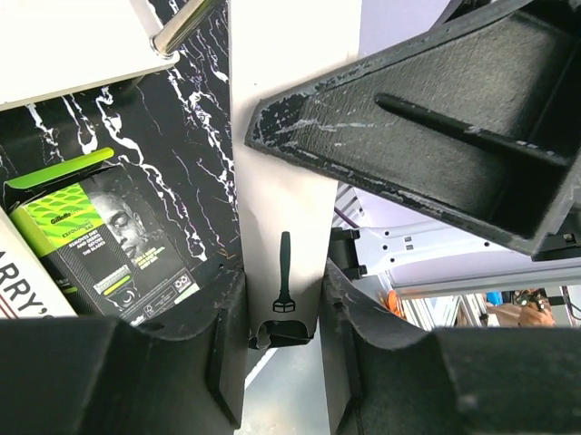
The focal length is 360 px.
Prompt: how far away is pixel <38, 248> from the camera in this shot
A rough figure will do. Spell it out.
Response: two hundred ninety-nine millimetres

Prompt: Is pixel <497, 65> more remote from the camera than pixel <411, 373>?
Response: yep

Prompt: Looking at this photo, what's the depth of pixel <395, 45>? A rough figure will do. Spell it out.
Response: ninety millimetres

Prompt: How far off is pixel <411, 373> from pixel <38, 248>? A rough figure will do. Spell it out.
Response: three hundred forty-two millimetres

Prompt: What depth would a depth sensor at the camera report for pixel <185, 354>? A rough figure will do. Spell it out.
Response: forty-eight millimetres

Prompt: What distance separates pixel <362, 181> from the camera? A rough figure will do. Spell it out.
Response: ninety-five millimetres

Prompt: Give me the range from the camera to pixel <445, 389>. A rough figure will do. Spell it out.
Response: thirty-nine millimetres

